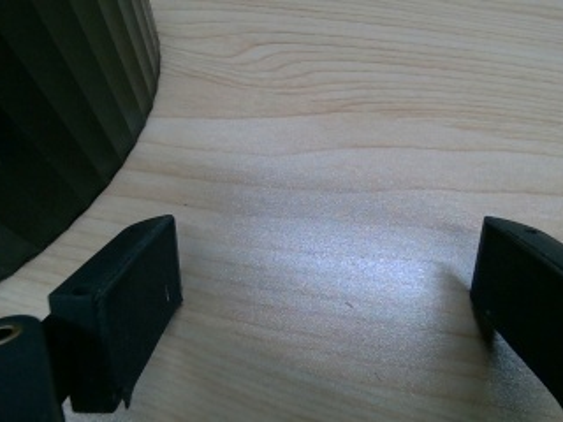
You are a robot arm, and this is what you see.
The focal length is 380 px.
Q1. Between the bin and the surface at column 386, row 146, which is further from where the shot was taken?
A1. The surface at column 386, row 146

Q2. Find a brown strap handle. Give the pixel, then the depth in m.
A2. Not in this picture

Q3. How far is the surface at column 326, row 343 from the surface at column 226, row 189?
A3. Approximately 0.054 meters

